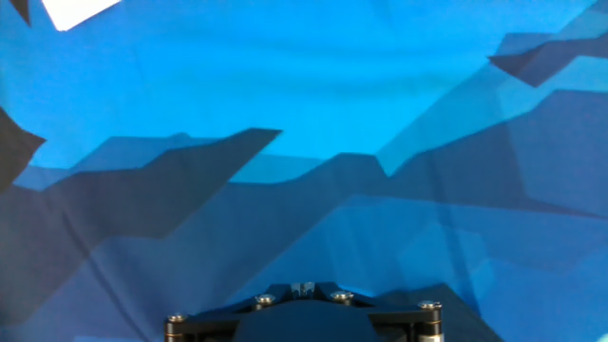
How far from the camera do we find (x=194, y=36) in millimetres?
378

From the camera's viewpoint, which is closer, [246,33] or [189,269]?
[246,33]

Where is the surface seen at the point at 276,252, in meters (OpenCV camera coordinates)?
(-0.029, 0.071, 0.404)

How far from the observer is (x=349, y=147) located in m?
0.388

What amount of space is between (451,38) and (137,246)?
1.120 feet

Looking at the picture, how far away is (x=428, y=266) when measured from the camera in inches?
15.81

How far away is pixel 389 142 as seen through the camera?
1.268ft

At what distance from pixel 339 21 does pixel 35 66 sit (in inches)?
10.78

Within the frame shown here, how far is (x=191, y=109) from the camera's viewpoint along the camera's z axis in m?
0.387

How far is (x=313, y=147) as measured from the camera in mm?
389

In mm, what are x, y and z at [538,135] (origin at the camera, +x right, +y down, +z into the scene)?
(204, -37, 382)

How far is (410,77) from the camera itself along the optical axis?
378 mm

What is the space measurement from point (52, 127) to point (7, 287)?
164mm

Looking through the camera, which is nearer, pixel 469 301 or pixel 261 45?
pixel 261 45

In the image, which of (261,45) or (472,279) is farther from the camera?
(472,279)

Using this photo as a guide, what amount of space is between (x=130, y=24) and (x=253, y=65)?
11.2 cm

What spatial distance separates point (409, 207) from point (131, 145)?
0.261 meters

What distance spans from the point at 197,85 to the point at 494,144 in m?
0.271

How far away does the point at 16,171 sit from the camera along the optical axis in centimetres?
39.8

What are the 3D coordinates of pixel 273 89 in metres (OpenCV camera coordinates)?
(-0.031, -0.078, 0.383)

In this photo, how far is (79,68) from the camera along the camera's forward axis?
384 millimetres
